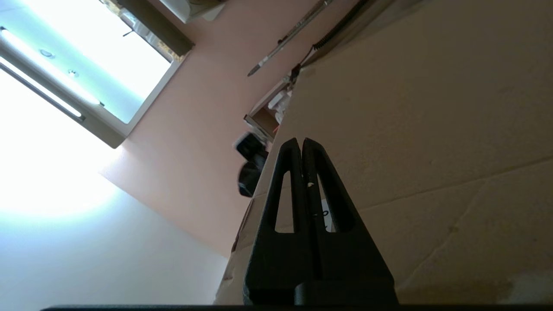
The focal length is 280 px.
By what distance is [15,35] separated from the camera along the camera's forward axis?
1.400 metres

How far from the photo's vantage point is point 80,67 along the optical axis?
1450mm

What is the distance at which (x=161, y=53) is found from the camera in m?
1.349

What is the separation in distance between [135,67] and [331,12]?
100.0 cm

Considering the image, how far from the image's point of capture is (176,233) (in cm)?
203.0

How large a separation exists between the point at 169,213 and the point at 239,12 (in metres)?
1.398

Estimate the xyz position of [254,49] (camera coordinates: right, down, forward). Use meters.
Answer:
(-0.110, -0.504, 1.302)

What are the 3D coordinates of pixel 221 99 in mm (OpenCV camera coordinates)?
(-293, -297, 1461)

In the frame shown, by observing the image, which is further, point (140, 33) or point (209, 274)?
point (209, 274)

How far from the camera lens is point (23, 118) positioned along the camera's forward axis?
164.1 cm

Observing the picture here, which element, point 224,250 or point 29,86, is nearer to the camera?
point 29,86

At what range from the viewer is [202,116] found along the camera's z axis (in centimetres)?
152.7

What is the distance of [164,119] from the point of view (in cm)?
156.8

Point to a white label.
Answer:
[325, 214]

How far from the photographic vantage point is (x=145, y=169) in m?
1.771

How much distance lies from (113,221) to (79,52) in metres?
1.031

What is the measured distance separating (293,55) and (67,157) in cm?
158.5
